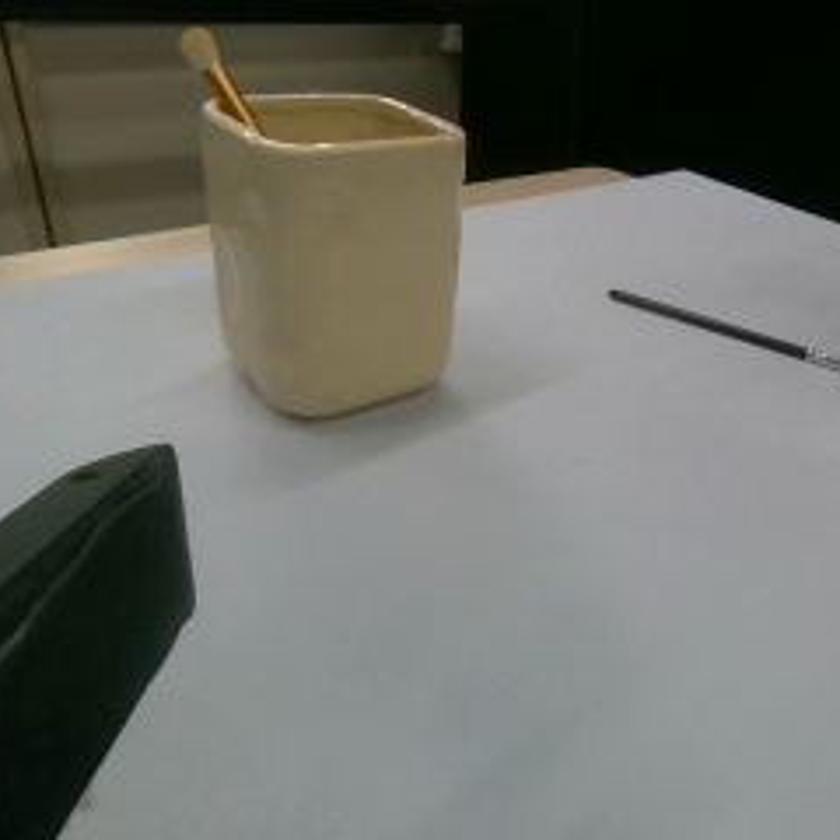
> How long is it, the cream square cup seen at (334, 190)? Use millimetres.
Somewhere around 136 mm.
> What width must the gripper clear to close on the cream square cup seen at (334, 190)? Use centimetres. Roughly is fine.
9 cm or so.
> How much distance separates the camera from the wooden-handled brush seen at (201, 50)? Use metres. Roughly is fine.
About 0.28 m from the camera.
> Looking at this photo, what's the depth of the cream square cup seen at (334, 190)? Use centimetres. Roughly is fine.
Looks like 25 cm.
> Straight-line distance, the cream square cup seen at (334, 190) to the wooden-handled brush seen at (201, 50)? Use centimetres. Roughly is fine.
Best guess: 8 cm.
